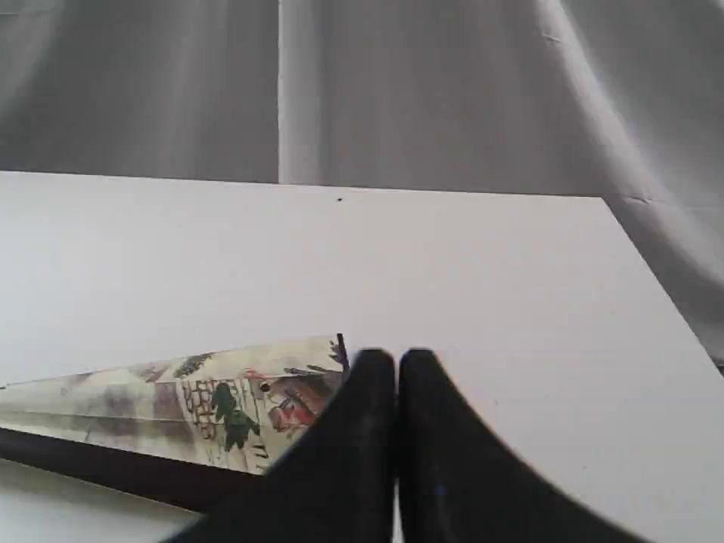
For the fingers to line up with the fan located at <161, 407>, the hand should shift 0.124 meters left.
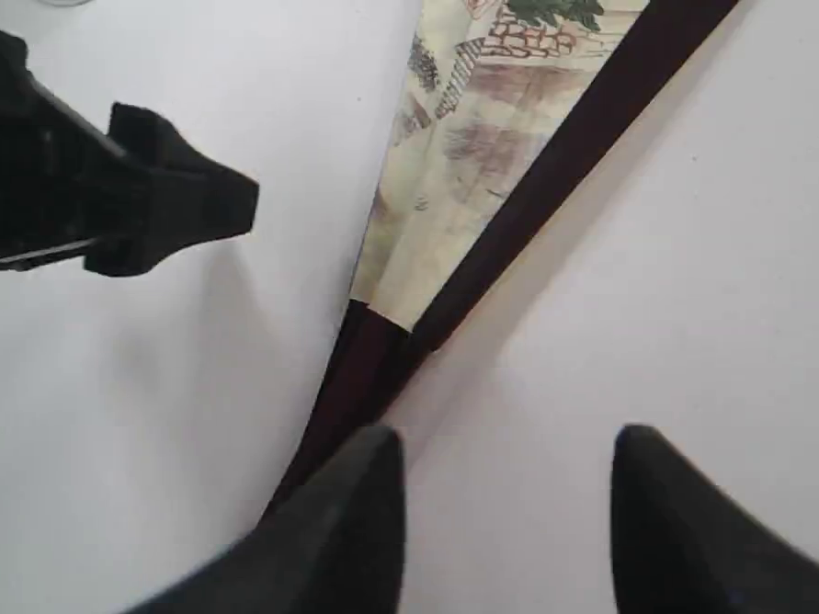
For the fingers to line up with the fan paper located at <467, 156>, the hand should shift 0.014 meters left.
